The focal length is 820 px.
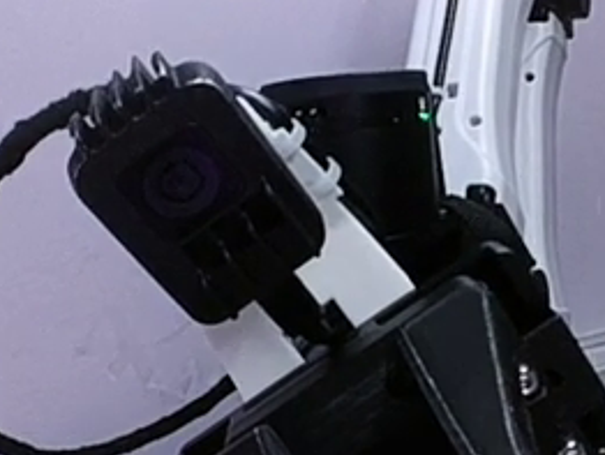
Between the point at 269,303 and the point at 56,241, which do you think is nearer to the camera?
the point at 269,303

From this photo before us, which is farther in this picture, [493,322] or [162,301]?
[162,301]

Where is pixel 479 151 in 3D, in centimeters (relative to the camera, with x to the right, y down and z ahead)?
(7.7, -3.4, 35.2)

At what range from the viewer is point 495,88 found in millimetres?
368

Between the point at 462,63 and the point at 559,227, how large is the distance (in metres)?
0.345

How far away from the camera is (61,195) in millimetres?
658

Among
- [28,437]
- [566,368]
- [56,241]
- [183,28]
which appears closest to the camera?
[566,368]

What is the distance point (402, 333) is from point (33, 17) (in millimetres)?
535

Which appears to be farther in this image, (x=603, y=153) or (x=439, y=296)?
(x=603, y=153)

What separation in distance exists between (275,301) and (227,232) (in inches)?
1.06

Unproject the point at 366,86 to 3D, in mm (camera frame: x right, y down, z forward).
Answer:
(19, -44, 251)

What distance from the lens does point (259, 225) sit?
164 mm

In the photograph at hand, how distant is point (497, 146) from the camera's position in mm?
361

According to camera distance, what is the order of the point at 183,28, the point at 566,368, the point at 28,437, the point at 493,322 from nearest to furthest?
the point at 493,322 → the point at 566,368 → the point at 183,28 → the point at 28,437

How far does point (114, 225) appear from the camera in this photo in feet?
0.516

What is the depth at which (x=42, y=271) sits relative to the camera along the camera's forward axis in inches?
26.73

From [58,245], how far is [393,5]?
0.335m

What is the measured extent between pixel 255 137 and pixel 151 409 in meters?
0.608

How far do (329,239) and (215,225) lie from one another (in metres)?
0.041

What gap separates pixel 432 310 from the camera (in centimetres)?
16.8

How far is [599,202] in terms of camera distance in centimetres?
66.9

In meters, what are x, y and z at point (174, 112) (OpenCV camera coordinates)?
(-0.024, -0.021, 0.150)

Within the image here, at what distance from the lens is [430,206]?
0.260 meters
